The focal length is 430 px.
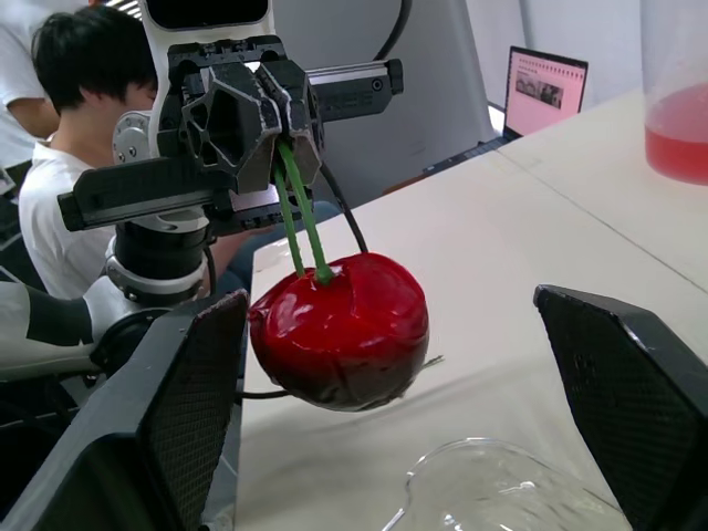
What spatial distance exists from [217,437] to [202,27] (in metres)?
0.14

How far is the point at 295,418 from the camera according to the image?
37.1 cm

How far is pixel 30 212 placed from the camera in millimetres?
770

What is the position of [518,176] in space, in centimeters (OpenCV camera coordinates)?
(20.9, -11.6, 55.6)

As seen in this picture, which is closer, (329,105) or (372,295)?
(372,295)

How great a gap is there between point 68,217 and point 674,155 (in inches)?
19.92

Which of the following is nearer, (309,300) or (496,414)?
(309,300)

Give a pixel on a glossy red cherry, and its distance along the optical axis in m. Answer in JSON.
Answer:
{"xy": [337, 330], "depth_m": 0.082}

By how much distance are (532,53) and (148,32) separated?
0.96m

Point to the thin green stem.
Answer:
[306,209]

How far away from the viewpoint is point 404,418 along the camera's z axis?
0.33 meters

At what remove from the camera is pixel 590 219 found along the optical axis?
43.5 cm

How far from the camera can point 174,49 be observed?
5.81 inches

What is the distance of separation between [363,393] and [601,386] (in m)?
0.04

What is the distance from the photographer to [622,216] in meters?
0.42

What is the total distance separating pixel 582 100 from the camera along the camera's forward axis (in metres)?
0.82

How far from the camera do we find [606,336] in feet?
0.24

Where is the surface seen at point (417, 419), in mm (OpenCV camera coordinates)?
(46, 116, 325)

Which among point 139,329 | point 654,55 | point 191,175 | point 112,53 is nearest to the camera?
point 191,175
